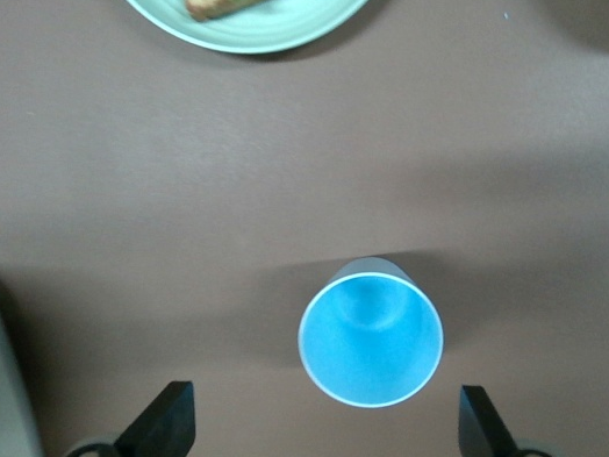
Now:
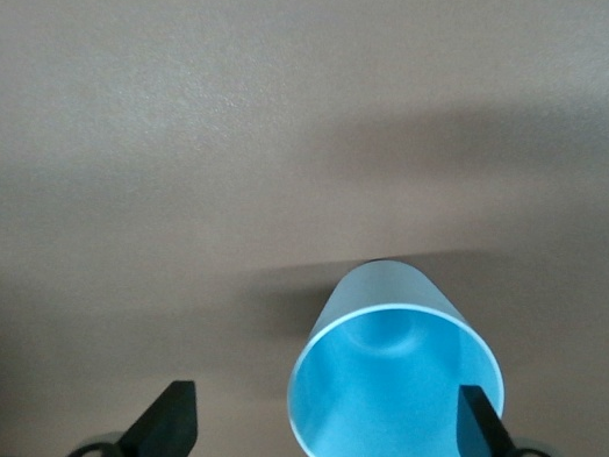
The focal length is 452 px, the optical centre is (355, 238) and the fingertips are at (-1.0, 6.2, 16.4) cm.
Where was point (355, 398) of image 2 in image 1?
[345, 352]
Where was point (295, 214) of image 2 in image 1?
[306, 224]
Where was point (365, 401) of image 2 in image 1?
[353, 352]
